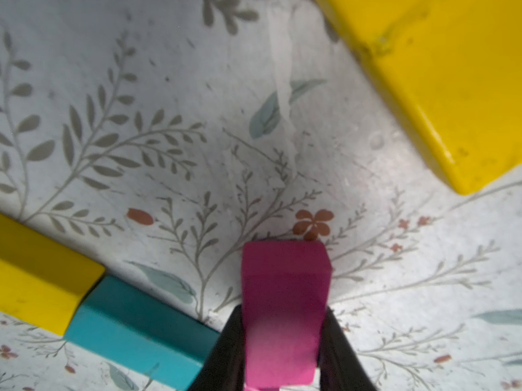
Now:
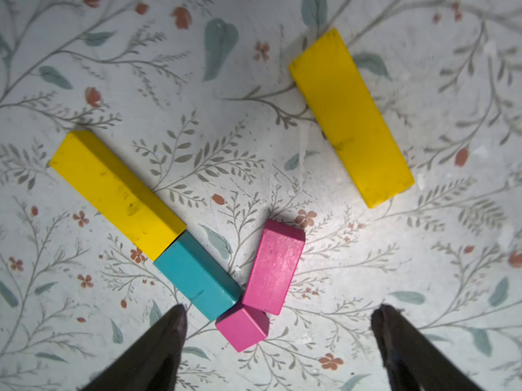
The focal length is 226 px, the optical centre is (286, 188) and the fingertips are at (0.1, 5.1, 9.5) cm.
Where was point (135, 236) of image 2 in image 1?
[9, 307]
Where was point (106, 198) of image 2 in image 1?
out of view
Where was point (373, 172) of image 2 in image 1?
[483, 105]
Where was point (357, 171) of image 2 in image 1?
[433, 111]
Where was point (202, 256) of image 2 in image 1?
[140, 317]
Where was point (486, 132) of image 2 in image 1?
out of view
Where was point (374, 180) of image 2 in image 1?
[483, 127]
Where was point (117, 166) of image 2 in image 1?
out of view
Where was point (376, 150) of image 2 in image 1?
[499, 30]
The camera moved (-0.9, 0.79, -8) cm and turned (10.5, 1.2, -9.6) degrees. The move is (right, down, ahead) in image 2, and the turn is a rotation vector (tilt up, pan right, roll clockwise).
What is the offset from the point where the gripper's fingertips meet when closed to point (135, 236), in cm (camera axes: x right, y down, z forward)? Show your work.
Match in image 1: (9, 307)
Lens distortion: small
Corrected for the turn = (9, 307) rotated by (-10.5, -1.2, 9.6) degrees = (-56, 312)
Disparity in x = -56 - 135 = -191 px
Pixels from centre = -56 - 286 = -342 px
Depth = (focal length × move right - pixels from centre × move ahead) / disparity = (226 × (-0.9) - (-342) × (-8)) / (-191) = (-203.4 - 2736) / (-191) = -2939.4 / (-191) = 15.4 cm
Right of the camera ≈ -10.3 cm
Down from the camera ≈ 3.1 cm
Offset = (right, down, depth) - fingertips = (-10.3, 3.1, 15.4) - (0.1, 5.1, 9.5) = (-10.4, -2.0, 5.9) cm
If I closed now, would that point be between the fingertips? no
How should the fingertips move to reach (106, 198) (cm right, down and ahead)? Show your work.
Match in image 1: out of view, so can't triangulate
Depth by eye ≈ 14.9 cm
Right of the camera = (x - centre x) × depth / focal length = (106 - 286) × 14.9 / 226 = -11.9 cm
Down from the camera = (y - centre y) × depth / focal length = (198 - 188) × 14.9 / 226 = 0.7 cm
Offset = (right, down, depth) - fingertips = (-11.9, 0.7, 14.9) - (0.1, 5.1, 9.5) = (-12.0, -4.4, 5.4) cm
If I closed now, would that point be between the fingertips? no
